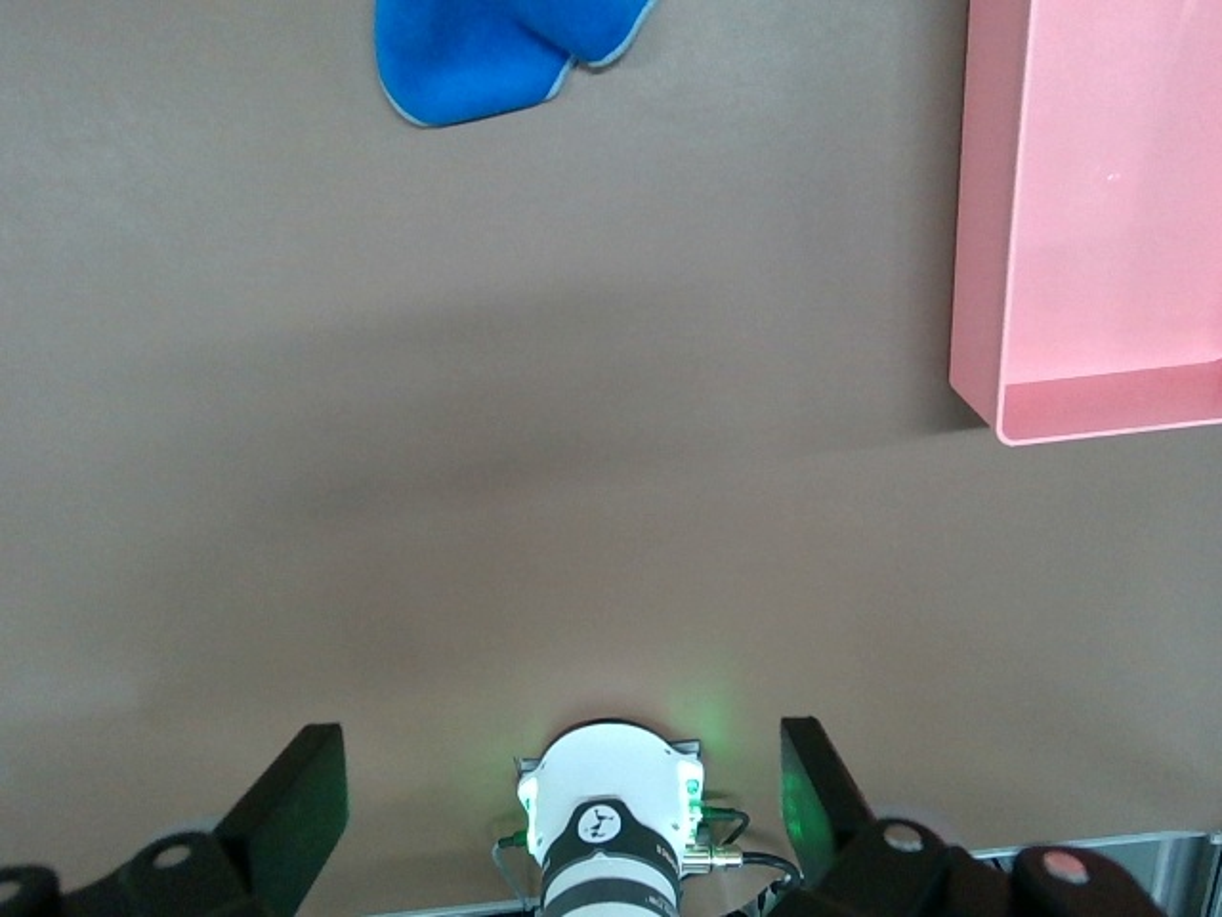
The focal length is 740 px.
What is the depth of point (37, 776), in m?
0.759
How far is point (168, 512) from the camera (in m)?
0.643
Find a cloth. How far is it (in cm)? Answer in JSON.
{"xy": [501, 48], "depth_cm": 49.3}
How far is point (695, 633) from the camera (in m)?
0.690
